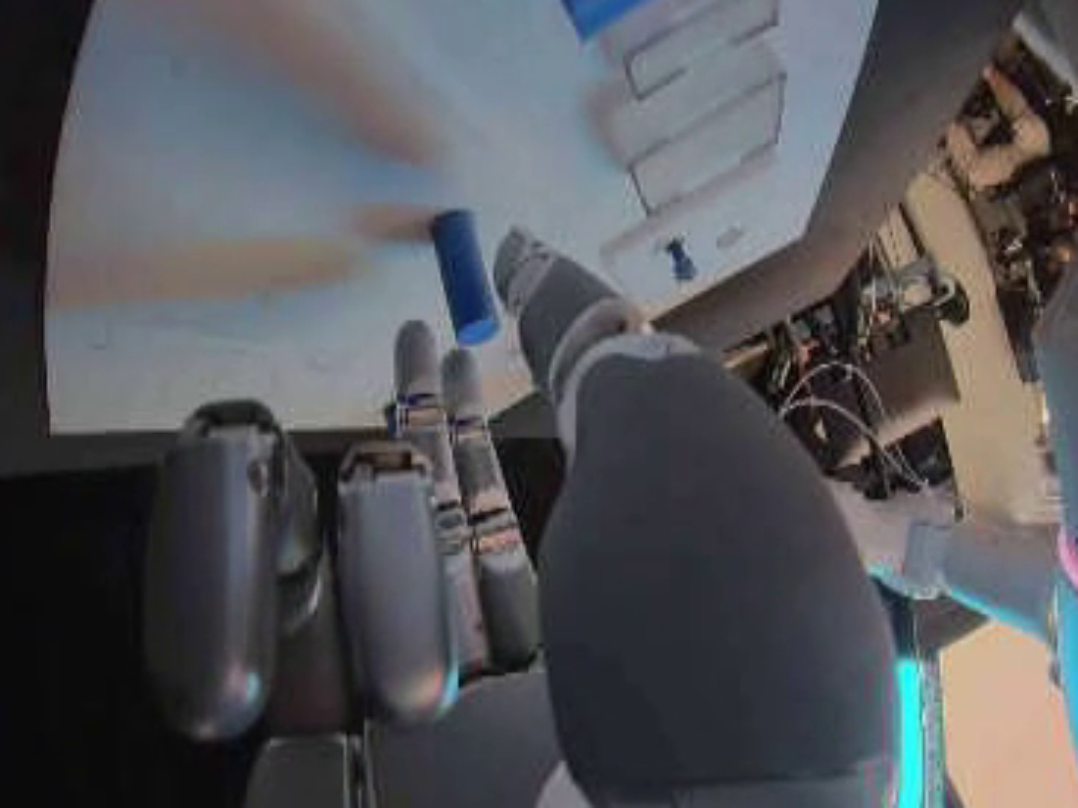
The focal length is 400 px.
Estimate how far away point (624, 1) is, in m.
0.062
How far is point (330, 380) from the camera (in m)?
0.212
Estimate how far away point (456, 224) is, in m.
0.134
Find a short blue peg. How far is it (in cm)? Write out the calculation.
Location: (459, 274)
Endpoints: (450, 212), (481, 344)
Size in pixels = √((481 − 450)² + (344 − 212)²) = 136 px
Physical size ≈ 4.3 cm
Depth = focal length × physical size / size in pixels = 400 × 4.3 / 136 = 12.6 cm
